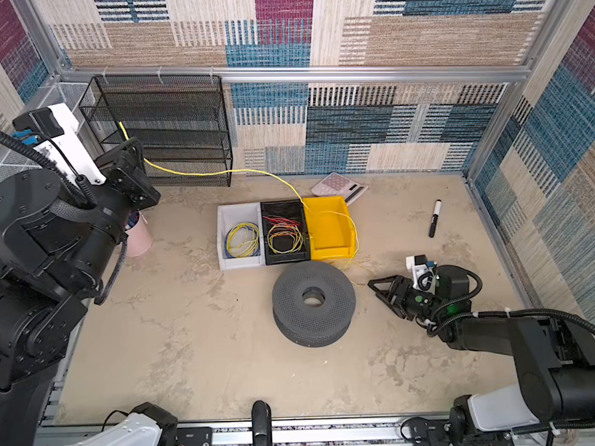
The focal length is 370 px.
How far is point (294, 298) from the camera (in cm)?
88.4
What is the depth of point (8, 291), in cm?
33.1
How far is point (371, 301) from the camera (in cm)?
94.1
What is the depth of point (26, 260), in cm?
30.2
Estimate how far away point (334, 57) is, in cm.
96.7
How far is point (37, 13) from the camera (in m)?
0.845
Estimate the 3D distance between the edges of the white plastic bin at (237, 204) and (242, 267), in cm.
18.9
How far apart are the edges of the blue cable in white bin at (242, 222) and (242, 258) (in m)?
0.121
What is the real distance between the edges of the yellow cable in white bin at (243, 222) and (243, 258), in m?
0.121
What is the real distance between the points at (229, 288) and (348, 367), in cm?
35.3
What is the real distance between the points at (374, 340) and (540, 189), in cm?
58.1
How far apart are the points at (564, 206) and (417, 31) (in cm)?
54.6
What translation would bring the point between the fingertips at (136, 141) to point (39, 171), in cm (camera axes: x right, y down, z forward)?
-1.5, 5.9, -17.3
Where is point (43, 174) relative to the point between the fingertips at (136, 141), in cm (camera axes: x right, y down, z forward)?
-1.1, 6.2, -17.5
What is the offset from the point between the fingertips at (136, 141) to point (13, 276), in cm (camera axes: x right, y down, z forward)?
-6.5, 15.5, -13.5
